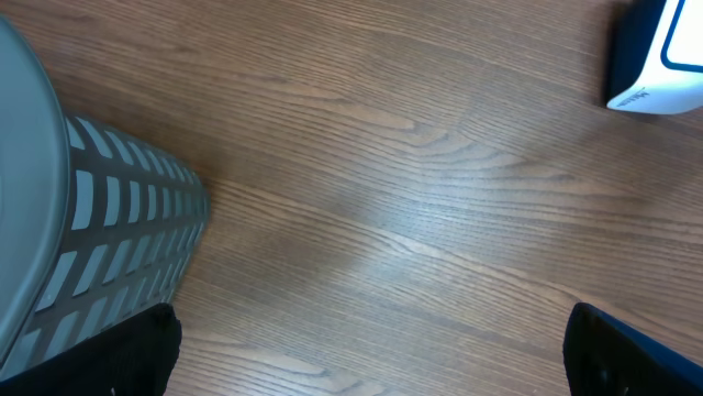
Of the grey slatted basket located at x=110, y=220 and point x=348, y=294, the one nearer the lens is the grey slatted basket located at x=110, y=220.
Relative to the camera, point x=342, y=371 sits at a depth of 38.2 cm.
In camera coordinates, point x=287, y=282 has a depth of 38.2 cm.
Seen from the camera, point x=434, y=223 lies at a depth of 38.7 cm.
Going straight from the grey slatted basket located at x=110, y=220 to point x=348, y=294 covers 25.2 cm.
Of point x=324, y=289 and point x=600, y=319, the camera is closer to point x=600, y=319.
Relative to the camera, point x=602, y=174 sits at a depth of 39.2 cm.
